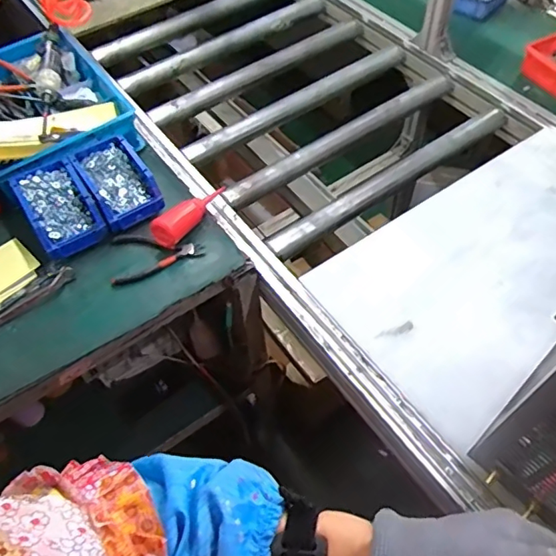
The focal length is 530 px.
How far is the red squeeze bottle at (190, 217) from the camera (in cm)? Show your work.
Edge pixels: (161, 246), (223, 186)
Physical size across the line of sight ≈ 14.7 cm
Size in pixels = sqrt((223 - 161)^2 + (246 - 186)^2) = 86 px
Distance = focal length * physical size / size in pixels = 530 * 14.7 / 86 = 90.6 cm
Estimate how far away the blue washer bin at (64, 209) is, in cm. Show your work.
Edge pixels: (31, 167), (81, 252)
Physical size across the line of sight ≈ 16.7 cm
Size in pixels = sqrt((81 - 31)^2 + (252 - 167)^2) = 99 px
Distance = focal length * physical size / size in pixels = 530 * 16.7 / 99 = 89.4 cm
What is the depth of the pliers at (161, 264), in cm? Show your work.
Edge pixels: (113, 244), (199, 245)
Physical size across the line of sight ≈ 14.1 cm
Size in pixels = sqrt((199 - 113)^2 + (245 - 244)^2) = 86 px
Distance = focal length * physical size / size in pixels = 530 * 14.1 / 86 = 86.9 cm
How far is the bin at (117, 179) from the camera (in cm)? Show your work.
Edge pixels: (95, 141), (142, 222)
Physical size across the line of sight ≈ 16.4 cm
Size in pixels = sqrt((142 - 95)^2 + (222 - 141)^2) = 94 px
Distance = focal length * physical size / size in pixels = 530 * 16.4 / 94 = 92.5 cm
